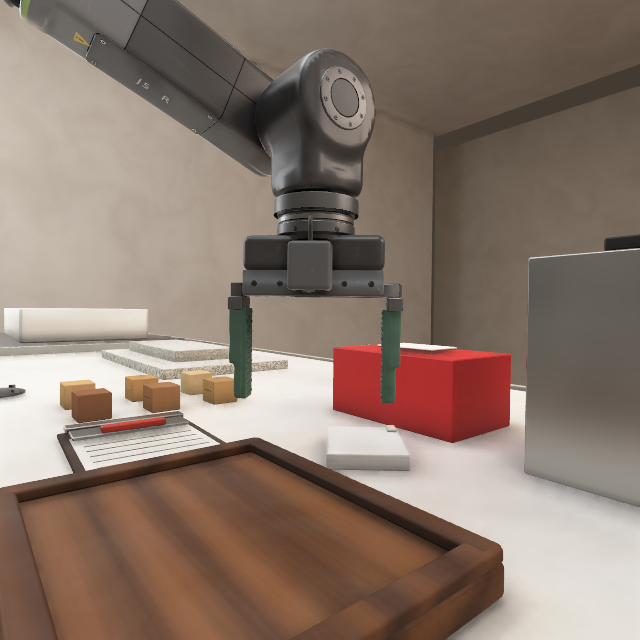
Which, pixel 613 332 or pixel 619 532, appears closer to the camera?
pixel 619 532

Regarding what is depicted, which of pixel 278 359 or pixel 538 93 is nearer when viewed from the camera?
pixel 278 359

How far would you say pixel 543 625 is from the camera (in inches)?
8.03

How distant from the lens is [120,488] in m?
0.308

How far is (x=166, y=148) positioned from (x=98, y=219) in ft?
2.525

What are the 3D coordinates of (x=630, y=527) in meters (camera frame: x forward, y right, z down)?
(0.297, 0.206, 0.138)

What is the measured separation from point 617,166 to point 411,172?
2.054 metres

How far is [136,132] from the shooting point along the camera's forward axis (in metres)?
3.279

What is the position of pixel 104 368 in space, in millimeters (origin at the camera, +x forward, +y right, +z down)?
(1052, -507, 114)

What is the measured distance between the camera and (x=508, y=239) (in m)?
5.380

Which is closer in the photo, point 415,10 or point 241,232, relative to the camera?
point 415,10

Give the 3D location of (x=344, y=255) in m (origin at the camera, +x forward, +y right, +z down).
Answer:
(0.344, 0.019, -0.050)

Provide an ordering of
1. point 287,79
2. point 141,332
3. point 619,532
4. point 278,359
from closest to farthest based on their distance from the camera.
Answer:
1. point 619,532
2. point 287,79
3. point 278,359
4. point 141,332

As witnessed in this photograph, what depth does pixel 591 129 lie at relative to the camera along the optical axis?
15.296 feet

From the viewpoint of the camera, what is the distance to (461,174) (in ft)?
19.279

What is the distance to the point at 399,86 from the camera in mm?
4283

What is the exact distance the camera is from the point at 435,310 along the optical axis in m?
6.219

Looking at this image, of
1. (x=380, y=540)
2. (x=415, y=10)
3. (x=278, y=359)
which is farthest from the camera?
(x=415, y=10)

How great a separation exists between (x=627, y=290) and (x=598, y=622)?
227mm

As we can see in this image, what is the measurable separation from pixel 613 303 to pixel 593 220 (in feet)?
16.911

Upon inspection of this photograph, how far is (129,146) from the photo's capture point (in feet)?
10.667

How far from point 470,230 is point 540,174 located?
3.363 ft

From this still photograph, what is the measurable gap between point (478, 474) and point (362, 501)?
16.0 cm
